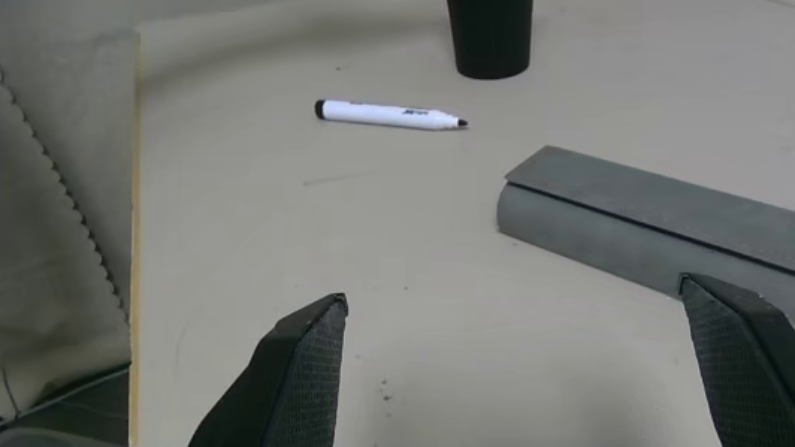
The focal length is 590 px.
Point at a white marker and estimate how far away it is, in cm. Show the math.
Pixel: (344, 111)
Endpoints: (315, 108), (467, 123)
Size in pixels = √((467 − 315)² + (123 − 108)²) = 153 px
Actual size ≈ 11.3 cm
Distance = focal length × actual size / size in pixels = 590 × 11.3 / 153 = 43.6 cm
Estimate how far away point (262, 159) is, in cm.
39.0
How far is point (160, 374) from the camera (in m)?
0.25
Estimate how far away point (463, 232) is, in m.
0.32
